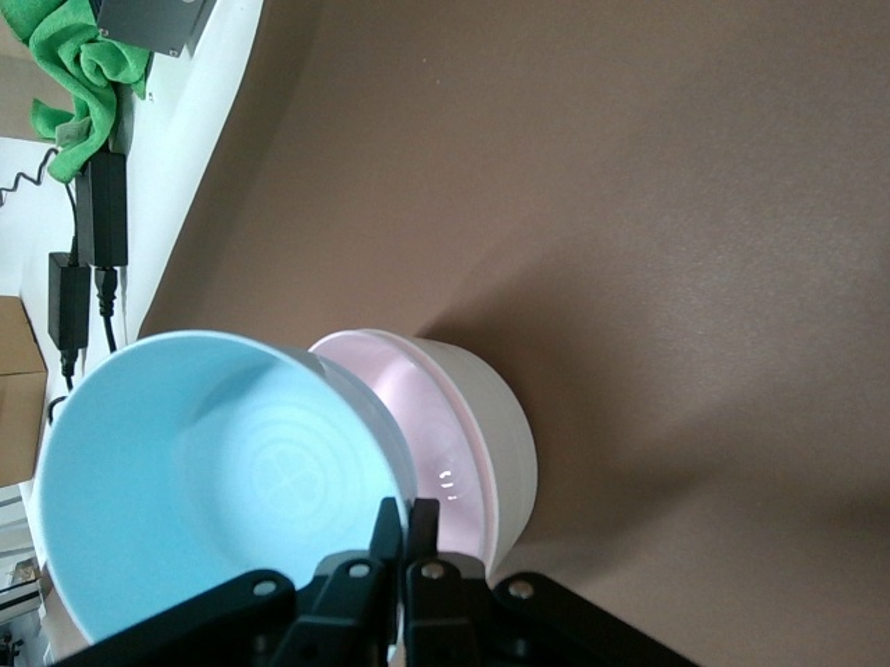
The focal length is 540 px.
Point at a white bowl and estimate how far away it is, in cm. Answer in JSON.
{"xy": [512, 430], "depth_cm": 21.3}
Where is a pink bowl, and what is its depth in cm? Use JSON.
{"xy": [417, 398], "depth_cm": 24.8}
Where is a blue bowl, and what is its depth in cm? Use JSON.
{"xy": [210, 485], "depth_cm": 20.3}
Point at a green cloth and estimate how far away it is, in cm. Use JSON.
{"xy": [84, 63], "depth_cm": 46.2}
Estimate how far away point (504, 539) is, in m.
0.195
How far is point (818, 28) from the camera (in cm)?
15.1
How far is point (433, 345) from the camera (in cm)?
22.5
